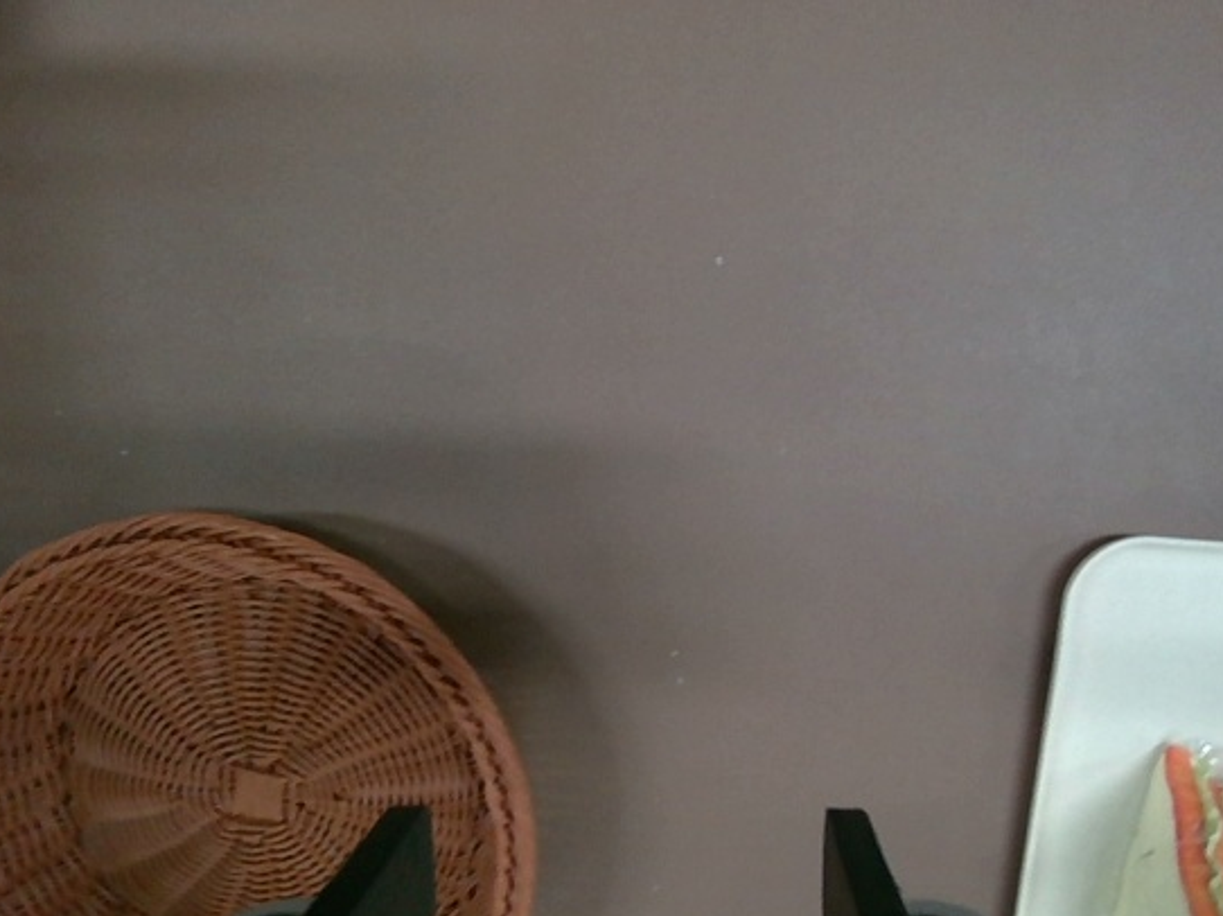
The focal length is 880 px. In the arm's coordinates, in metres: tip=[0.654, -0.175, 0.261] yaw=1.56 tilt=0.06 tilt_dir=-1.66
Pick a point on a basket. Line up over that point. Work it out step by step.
Basket: pixel (220, 779)
Spot straight below the gripper: (704, 576)
Error right in the image ≈ -0.241 m
Error up in the image ≈ -0.100 m
Image right, in the arm's axes = (cos(yaw), sin(yaw)) = (cos(1.56), sin(1.56)) = (0.011, 1.000)
Image up, in the arm's axes = (-sin(yaw), cos(yaw)) = (-1.000, 0.011)
Move = error right · image right + error up · image up = -0.241 · (0.011, 1.000) + (-0.100) · (-1.000, 0.011) = (0.097, -0.242) m
Target = tip + move = (0.654, -0.175) + (0.097, -0.242) = (0.751, -0.417) m
Length of the move = √(0.097² + (-0.242)²) = 0.261 m
Already lined up (within 0.02 m)? 0.261 ≥ 0.02, so no
